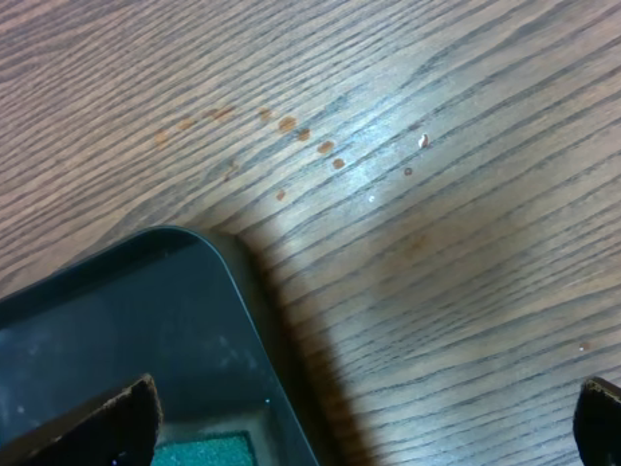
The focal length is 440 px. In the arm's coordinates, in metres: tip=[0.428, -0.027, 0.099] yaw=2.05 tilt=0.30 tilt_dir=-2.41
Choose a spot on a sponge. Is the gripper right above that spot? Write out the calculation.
Sponge: at (209, 461)
Where the gripper would land: (384, 286)
Gap right in the image: about -0.072 m
Gap up in the image: about -0.071 m
Image right, in the arm's axes = (cos(yaw), sin(yaw)) = (cos(2.05), sin(2.05)) = (-0.461, 0.887)
Image up, in the arm's axes = (-sin(yaw), cos(yaw)) = (-0.887, -0.461)
Move = gap right * image right + gap up * image up = -0.072 * (-0.461, 0.887) + (-0.071) * (-0.887, -0.461) = (0.096, -0.031) m
Goal = tip + move = (0.428, -0.027) + (0.096, -0.031) = (0.524, -0.058) m
Length of the move = sqrt(0.096^2 + (-0.031)^2) = 0.101 m
Lined up (within 0.02 m)? 0.101 >= 0.02, so no
